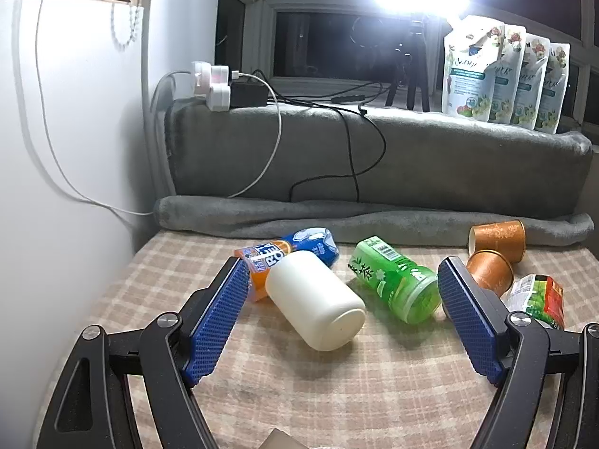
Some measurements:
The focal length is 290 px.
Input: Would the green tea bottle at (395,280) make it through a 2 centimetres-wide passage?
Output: no
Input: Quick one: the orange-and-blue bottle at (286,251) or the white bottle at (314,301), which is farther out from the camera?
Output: the orange-and-blue bottle
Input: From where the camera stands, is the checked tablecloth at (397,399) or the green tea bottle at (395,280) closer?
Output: the checked tablecloth
